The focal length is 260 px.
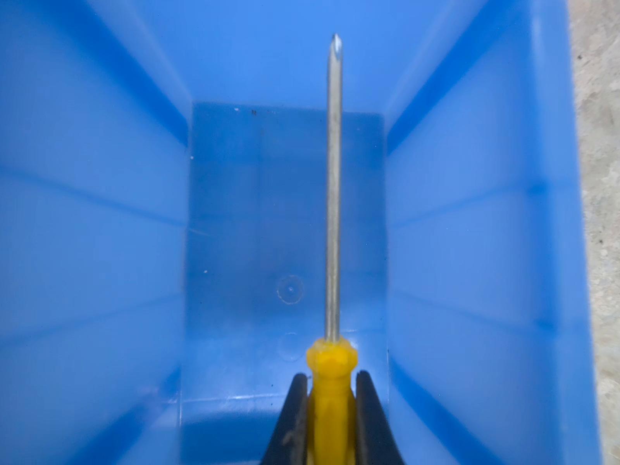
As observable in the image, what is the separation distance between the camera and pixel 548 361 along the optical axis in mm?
59

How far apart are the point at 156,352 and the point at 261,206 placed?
9.0 cm

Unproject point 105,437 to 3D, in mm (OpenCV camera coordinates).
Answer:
(-73, 69, 99)

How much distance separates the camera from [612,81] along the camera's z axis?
0.620 feet

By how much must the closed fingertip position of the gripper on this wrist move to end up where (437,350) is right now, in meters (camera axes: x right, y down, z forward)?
(0.048, -0.005, 0.013)

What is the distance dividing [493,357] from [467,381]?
18mm

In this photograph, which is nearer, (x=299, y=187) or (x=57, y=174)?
(x=57, y=174)

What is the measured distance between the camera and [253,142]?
17.0 cm

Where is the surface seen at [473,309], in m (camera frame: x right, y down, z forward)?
(0.056, 0.025, 0.084)

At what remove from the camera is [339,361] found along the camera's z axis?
82 millimetres

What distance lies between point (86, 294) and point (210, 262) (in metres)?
0.073

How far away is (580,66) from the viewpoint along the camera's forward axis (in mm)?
189

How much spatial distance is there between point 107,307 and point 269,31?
0.122 metres

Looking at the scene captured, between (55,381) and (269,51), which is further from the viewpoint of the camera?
(269,51)

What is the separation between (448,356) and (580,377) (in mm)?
44

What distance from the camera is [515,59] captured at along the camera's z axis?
0.069m

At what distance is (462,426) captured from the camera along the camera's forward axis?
0.089 m

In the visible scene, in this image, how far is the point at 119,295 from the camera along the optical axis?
0.348ft

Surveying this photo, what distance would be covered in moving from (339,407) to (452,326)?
0.175 feet

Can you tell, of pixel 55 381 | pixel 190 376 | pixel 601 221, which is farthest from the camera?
pixel 601 221

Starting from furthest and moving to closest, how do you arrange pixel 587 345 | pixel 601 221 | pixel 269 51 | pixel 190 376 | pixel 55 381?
pixel 601 221, pixel 190 376, pixel 269 51, pixel 55 381, pixel 587 345

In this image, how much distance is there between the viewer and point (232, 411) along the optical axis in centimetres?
15.7

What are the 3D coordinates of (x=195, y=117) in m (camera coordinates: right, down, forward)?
(-0.070, -0.067, 0.169)

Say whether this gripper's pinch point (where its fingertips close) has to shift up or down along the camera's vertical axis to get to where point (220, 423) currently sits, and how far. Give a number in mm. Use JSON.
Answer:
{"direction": "down", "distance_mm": 53}

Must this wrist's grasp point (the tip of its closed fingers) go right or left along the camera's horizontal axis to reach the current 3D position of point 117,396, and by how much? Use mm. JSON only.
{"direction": "left", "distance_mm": 80}

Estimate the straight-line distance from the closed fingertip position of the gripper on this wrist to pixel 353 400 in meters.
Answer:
0.019

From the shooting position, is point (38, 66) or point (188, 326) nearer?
point (38, 66)
